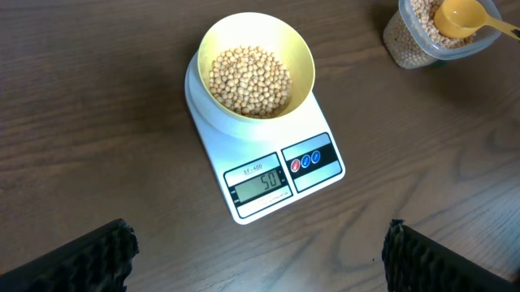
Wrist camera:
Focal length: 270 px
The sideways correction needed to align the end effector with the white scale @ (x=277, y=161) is 2 centimeters right.
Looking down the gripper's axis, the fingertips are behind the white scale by 20 centimeters.
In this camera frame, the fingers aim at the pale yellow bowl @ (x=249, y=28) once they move up.
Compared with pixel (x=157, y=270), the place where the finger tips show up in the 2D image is higher.
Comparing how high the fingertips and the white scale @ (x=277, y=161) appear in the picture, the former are lower.
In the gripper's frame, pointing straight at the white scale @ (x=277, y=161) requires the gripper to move down.
